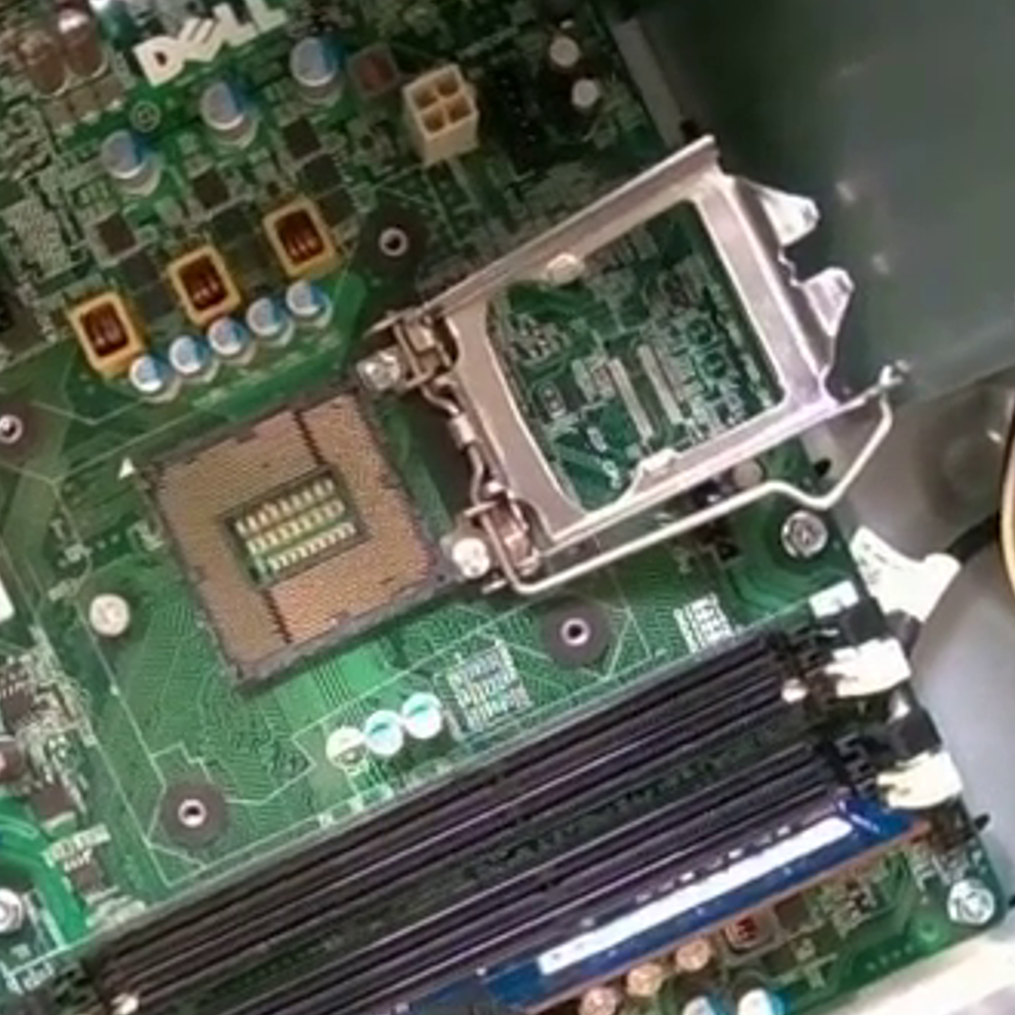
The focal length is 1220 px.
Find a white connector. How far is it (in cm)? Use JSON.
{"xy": [441, 103], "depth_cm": 19.7}
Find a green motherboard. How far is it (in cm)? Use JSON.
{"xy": [66, 269], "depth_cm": 21.3}
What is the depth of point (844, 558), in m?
0.21
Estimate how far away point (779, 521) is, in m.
0.21
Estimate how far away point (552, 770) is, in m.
0.21
